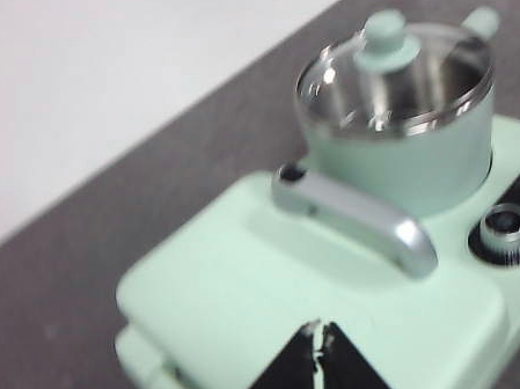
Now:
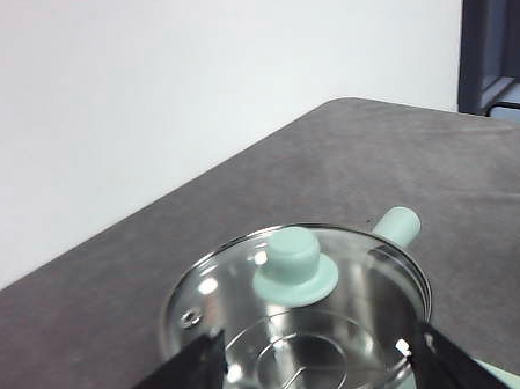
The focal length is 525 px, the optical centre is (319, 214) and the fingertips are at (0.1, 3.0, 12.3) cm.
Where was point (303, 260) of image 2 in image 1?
[393, 34]
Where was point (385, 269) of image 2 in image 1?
[460, 50]
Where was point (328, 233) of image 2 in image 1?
[415, 28]
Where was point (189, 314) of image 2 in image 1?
[313, 84]
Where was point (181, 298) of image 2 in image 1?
[307, 80]
